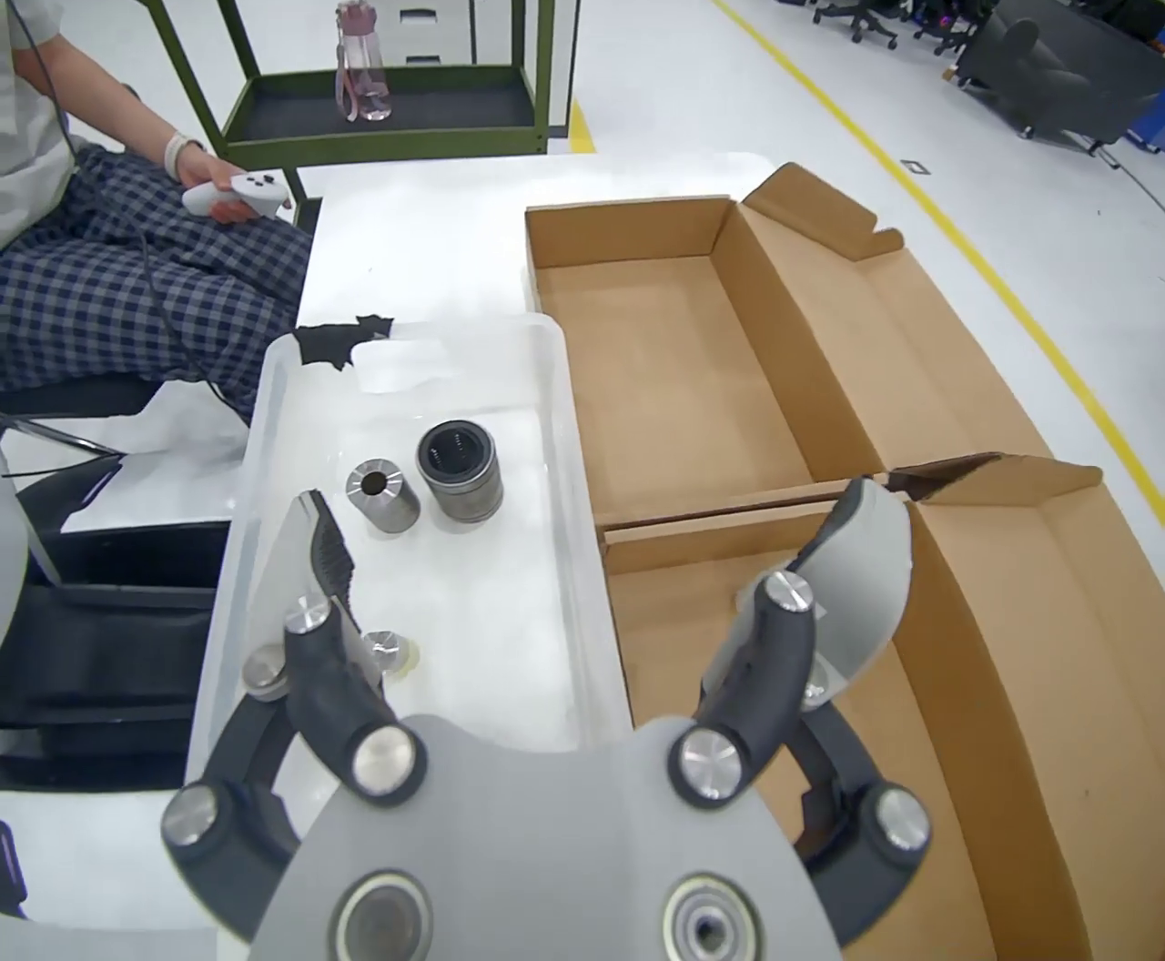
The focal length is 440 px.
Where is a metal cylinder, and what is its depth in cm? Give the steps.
Location: (380, 495)
Opposite edges: (356, 466), (414, 524)
Size in pixels = √((414 − 356)² + (524 − 466)²) = 82 px
True size ≈ 5.9 cm
Depth = focal length × true size ÷ size in pixels = 440 × 5.9 ÷ 82 = 31.7 cm
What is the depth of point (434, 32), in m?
1.431
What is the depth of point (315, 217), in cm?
119.4
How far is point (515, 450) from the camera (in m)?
0.367
